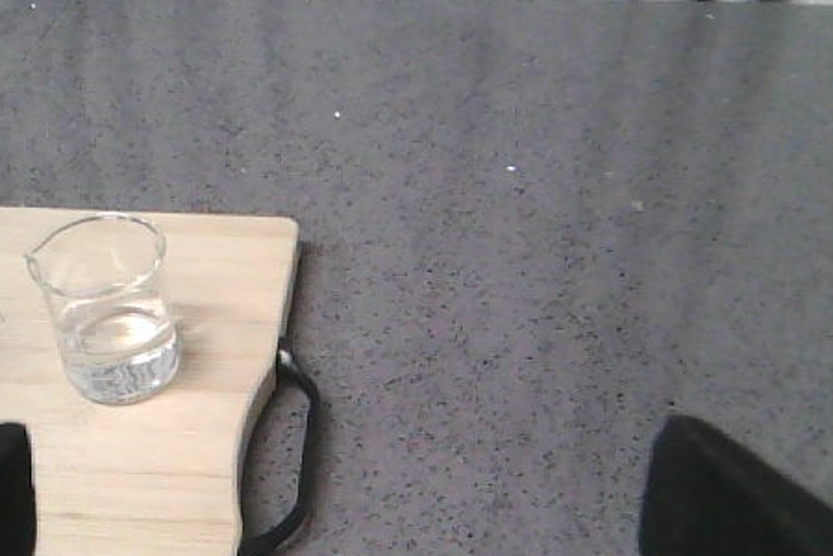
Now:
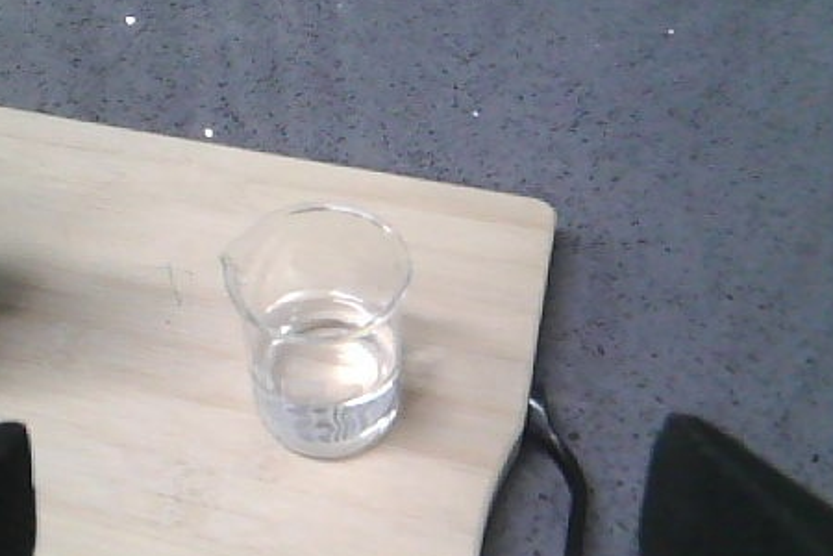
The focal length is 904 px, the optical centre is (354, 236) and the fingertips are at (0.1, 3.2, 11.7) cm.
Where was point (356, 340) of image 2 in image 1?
[137, 315]
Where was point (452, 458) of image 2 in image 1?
[219, 390]
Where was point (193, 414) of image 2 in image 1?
[18, 391]
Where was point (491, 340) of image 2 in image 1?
[249, 312]
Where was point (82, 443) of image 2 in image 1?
out of view
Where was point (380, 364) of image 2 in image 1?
[157, 328]
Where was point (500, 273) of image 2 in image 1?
[256, 269]
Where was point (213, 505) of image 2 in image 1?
[38, 445]
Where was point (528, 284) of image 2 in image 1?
[276, 273]
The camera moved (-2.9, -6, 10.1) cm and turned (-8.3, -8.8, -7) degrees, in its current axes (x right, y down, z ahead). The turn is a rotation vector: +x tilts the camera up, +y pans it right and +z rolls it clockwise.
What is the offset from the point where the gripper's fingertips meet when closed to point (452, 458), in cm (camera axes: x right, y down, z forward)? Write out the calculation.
Same point in image 1: (219, 390)
Lens distortion: small
With the camera's turn undone = (219, 390) rotated by (8.3, 8.8, 7) degrees = (350, 248)
Parallax in y = 248 − 458 = -210 px
Pixels from centre = 248 − 236 = 12 px
Depth = (focal length × move down − pixels from centre × move ahead) ÷ parallax = (904 × (-6) − 12 × 10.1) ÷ (-210) = (-5424 − 121.2) ÷ (-210) = -5545.2 ÷ (-210) = 26.4 cm
Right of the camera = (x − centre x) × depth ÷ focal length = (452 − 354) × 26.4 ÷ 904 = 2.9 cm
Down from the camera = (y − centre y) × depth ÷ focal length = (458 − 236) × 26.4 ÷ 904 = 6.5 cm
Offset = (right, down, depth) − fingertips = (2.9, 6.5, 26.4) − (0.1, 3.2, 11.7) = (2.8, 3.3, 14.7) cm
Between the fingers? no
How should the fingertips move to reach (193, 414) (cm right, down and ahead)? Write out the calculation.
Same point in image 1: (18, 391)
Lens distortion: small
With the camera's turn undone = (18, 391) rotated by (8.3, 8.8, 7) degrees = (164, 223)
Parallax in y = 223 − 414 = -191 px
Pixels from centre = 223 − 236 = -13 px
Depth = (focal length × move down − pixels from centre × move ahead) ÷ parallax = (904 × (-6) − (-13) × 10.1) ÷ (-191) = (-5424 − (-131.3)) ÷ (-191) = -5292.7 ÷ (-191) = 27.7 cm
Right of the camera = (x − centre x) × depth ÷ focal length = (193 − 354) × 27.7 ÷ 904 = -4.9 cm
Down from the camera = (y − centre y) × depth ÷ focal length = (414 − 236) × 27.7 ÷ 904 = 5.5 cm
Offset = (right, down, depth) − fingertips = (-4.9, 5.5, 27.7) − (0.1, 3.2, 11.7) = (-5.0, 2.3, 16.0) cm
Between the fingers? no
